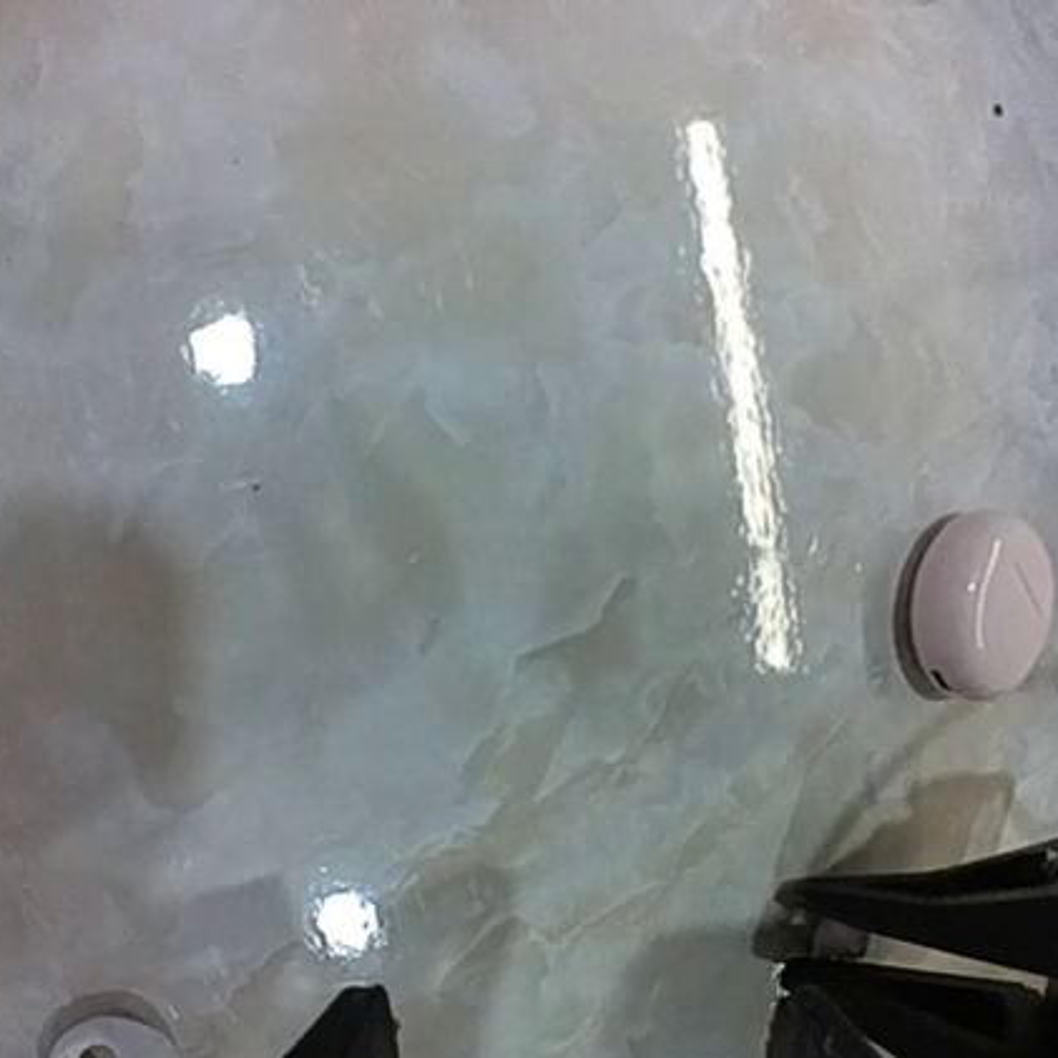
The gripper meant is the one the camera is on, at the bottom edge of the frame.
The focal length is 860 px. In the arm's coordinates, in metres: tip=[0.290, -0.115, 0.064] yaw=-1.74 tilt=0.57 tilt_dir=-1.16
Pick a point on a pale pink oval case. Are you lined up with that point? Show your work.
Pale pink oval case: at (978, 576)
Where the gripper would land: (411, 838)
Gap right in the image ≈ 0.134 m
Gap up in the image ≈ 0.043 m
Image right, in the arm's axes = (cos(yaw), sin(yaw)) = (cos(-1.74), sin(-1.74)) = (-0.168, -0.986)
Image up, in the arm's axes = (-sin(yaw), cos(yaw)) = (0.986, -0.168)
Move = gap right × image right + gap up × image up = 0.134 × (-0.168, -0.986) + 0.043 × (0.986, -0.168) = (0.020, -0.139) m
New position = tip + move = (0.290, -0.115) + (0.020, -0.139) = (0.310, -0.254) m
Length of the move = √(0.020² + (-0.139)²) = 0.140 m
Lined up (within 0.02 m)? 0.140 ≥ 0.02, so no
